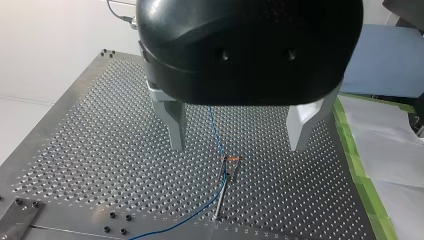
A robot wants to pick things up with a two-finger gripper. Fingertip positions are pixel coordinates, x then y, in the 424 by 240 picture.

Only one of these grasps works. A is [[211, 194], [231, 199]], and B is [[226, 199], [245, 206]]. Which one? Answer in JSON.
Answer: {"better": "A", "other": "misses"}

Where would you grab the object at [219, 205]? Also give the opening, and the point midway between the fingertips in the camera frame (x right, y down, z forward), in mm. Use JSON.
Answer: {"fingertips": [[213, 194], [228, 200]], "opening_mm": 30, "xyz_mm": [11, 130, 579]}

